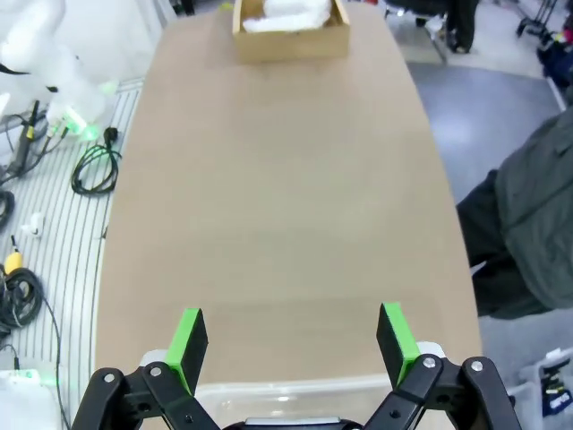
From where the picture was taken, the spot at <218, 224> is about 20 inches away.
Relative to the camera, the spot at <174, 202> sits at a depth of 21 inches.
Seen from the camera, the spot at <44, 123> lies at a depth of 32 inches.
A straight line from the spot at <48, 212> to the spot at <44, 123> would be 14 inches long.
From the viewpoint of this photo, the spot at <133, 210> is 21 inches away.
